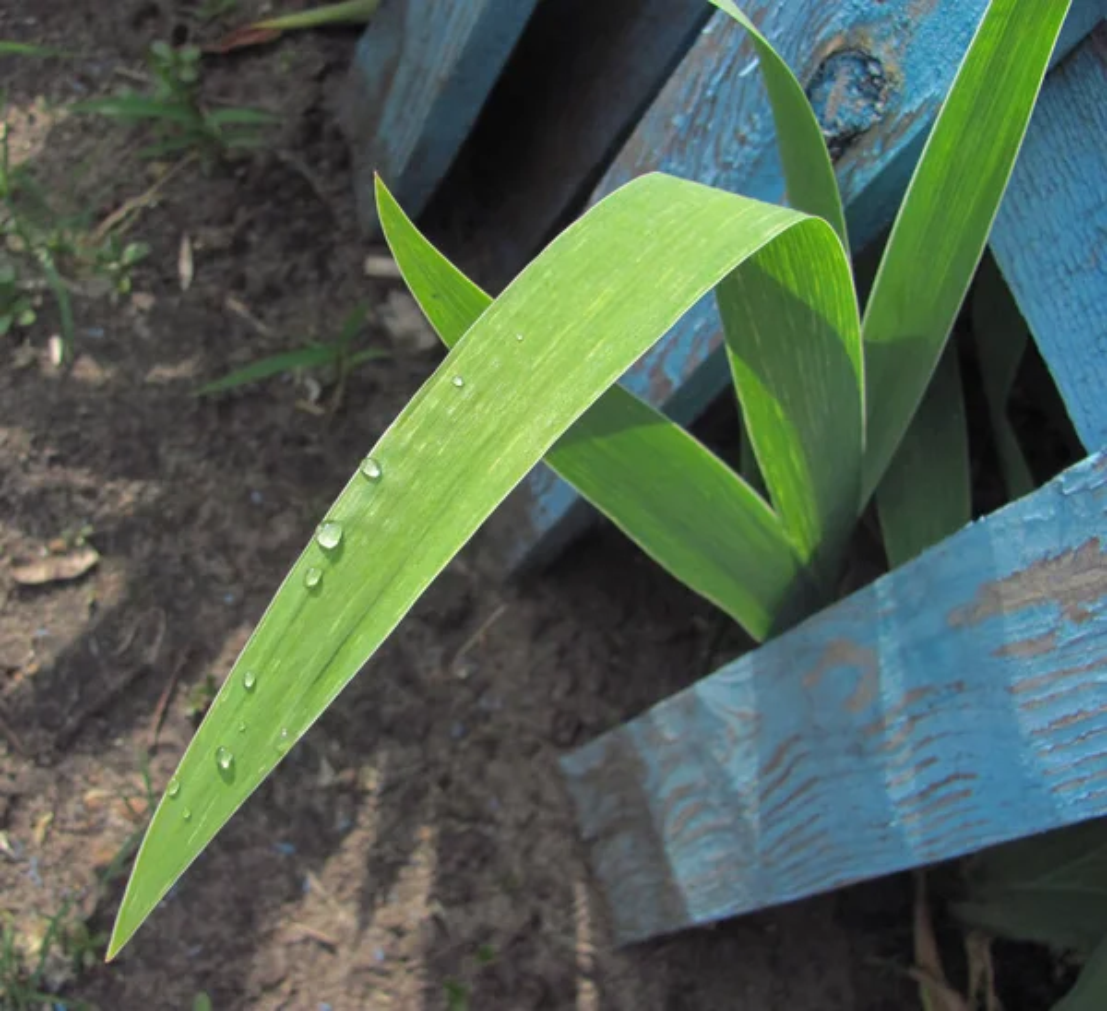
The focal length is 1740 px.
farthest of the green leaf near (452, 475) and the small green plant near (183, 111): The small green plant
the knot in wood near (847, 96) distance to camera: 18.2 inches
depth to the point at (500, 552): 24.0 inches
